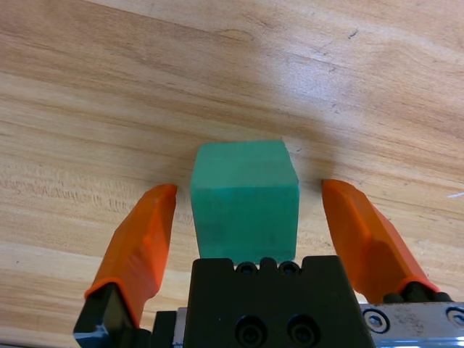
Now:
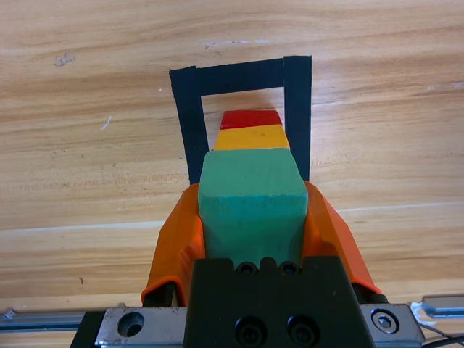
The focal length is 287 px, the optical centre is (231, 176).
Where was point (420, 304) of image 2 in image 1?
out of view
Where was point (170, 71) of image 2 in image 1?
out of view
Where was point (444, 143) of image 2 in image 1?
out of view
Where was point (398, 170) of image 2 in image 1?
out of view
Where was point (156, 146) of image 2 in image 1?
out of view
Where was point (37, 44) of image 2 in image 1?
out of view
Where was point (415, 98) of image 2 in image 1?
out of view
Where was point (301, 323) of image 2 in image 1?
on the gripper
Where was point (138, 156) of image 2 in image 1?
[458, 240]
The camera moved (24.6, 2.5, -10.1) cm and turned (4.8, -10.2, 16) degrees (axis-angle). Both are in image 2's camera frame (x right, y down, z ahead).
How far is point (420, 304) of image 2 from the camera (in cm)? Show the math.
Same point in image 1: out of view, so can't triangulate
Depth by eye ≈ 29.8 cm
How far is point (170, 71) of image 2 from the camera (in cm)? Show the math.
Same point in image 1: out of view, so can't triangulate
Depth by eye ≈ 20.8 cm
